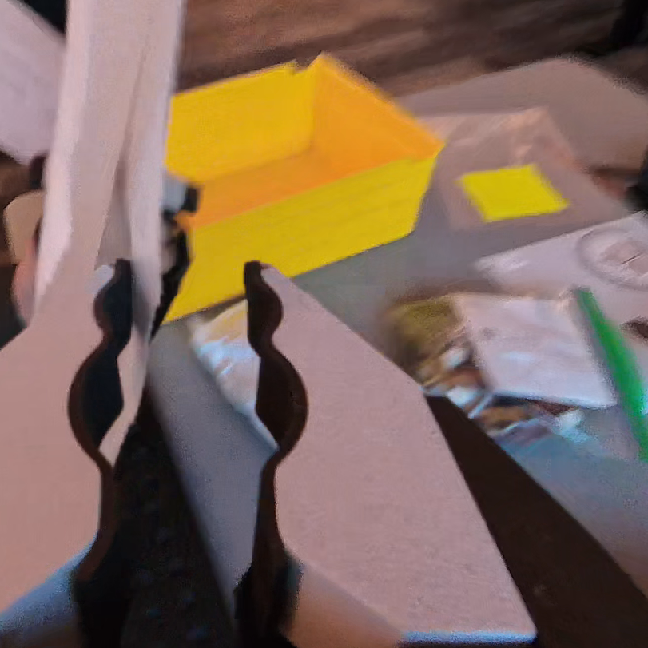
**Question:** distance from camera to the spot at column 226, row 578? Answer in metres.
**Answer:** 0.402m

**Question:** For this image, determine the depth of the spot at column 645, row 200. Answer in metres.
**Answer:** 0.704m

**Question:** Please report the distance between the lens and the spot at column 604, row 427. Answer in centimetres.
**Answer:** 46.2cm

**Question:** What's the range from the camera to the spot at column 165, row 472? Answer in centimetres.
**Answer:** 43.0cm

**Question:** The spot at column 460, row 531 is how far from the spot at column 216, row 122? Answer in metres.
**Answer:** 0.646m

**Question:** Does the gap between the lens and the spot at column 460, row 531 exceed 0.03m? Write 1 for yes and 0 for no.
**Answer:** 1

